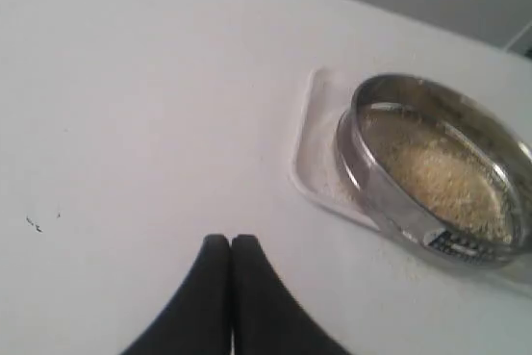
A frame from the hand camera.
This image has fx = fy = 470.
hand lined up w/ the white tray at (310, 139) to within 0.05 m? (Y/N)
N
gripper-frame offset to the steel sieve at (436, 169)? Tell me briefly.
Shift 202 mm right, 111 mm down and 316 mm forward.
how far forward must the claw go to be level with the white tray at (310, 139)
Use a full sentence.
The gripper's remaining advance to be level with the white tray at (310, 139) is 333 mm.
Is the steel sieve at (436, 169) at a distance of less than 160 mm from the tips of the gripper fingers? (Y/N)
N
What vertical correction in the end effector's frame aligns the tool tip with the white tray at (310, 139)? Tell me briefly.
It's 87 mm down.
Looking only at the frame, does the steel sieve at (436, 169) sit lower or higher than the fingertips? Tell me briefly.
The steel sieve at (436, 169) is higher in the frame.
